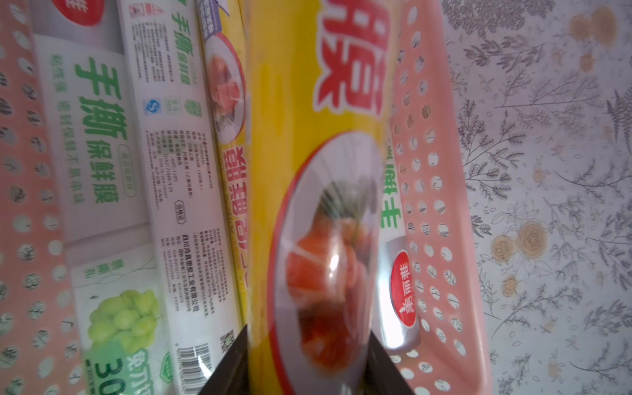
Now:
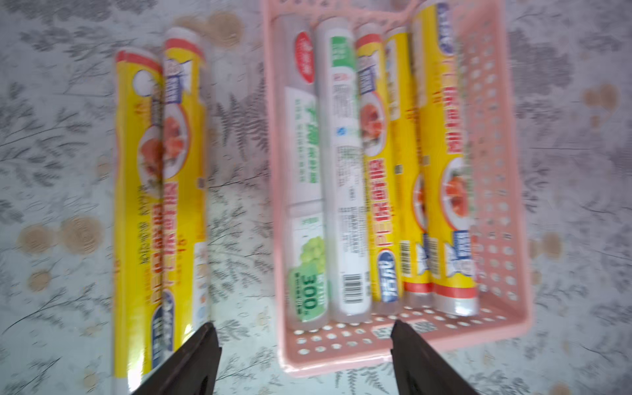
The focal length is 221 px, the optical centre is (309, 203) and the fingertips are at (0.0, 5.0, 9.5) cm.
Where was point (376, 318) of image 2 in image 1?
out of view
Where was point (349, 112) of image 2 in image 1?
[164, 71]
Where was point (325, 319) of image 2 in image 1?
out of view
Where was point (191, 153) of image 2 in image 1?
out of view
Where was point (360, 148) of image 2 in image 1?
[199, 133]
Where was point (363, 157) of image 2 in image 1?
[215, 146]
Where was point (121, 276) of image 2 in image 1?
out of view
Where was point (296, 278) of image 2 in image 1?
[88, 368]
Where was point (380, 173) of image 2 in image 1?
[239, 171]
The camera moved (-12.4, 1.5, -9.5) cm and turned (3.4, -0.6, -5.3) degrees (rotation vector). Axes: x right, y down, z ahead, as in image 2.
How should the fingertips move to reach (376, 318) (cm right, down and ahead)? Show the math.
In image 1: out of view, so can't triangulate
Depth by eye ≈ 23.3 cm
Right of the camera ≈ 7.1 cm
Down from the camera ≈ 11.4 cm
Offset = (right, down, depth) - fingertips = (7.1, 11.4, 23.3) - (0.0, 5.0, 9.5) = (7.1, 6.4, 13.8) cm
If I closed now, would that point be between the fingertips? no
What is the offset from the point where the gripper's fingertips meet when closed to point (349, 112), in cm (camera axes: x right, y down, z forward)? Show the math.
In image 1: (164, 71)
Lens distortion: small
Without the rotation = (164, 71) rotated by (-3.4, 0.6, 5.3) degrees = (184, 77)
Shift in x = 184 - 349 = -165 px
Pixels from centre = 184 - 309 = -125 px
Depth = (focal length * move right - pixels from centre * move ahead) / shift = (221 * (-12.4) - (-125) * (-9.5)) / (-165) = (-2740.4 - 1187.5) / (-165) = -3927.9 / (-165) = 23.8 cm
Right of the camera ≈ 4.3 cm
Down from the camera ≈ -9.2 cm
Offset = (right, down, depth) - fingertips = (4.3, -9.2, 23.8) - (0.0, 5.0, 9.5) = (4.3, -14.2, 14.3) cm
If I closed now, would that point be between the fingertips? no
